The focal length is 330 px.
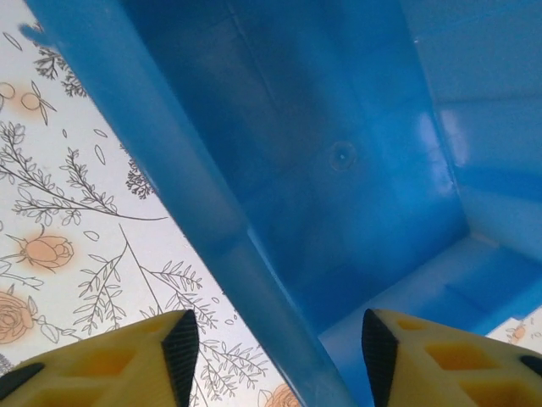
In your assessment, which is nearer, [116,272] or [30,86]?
[30,86]

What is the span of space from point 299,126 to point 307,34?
0.045m

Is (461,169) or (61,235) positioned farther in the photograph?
(461,169)

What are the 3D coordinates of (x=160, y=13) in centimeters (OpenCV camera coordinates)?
(-4.9, -8.3, 14.2)

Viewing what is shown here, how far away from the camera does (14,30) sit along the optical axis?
13.1 cm

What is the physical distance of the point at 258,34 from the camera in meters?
0.155

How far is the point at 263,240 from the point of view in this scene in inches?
7.15

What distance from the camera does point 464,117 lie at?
175 mm

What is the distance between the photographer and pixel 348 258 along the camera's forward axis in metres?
0.200

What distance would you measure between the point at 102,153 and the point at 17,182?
3.7 centimetres

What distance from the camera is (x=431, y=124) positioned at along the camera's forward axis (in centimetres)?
19.3

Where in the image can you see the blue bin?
(186, 195)

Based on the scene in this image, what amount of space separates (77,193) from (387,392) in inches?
5.80

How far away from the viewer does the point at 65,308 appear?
0.162 meters

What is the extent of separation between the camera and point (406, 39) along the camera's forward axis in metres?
0.176

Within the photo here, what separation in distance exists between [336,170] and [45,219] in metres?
0.146

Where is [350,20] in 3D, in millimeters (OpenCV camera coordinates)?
(39, -93, 165)

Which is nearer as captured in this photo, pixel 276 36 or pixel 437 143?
pixel 276 36
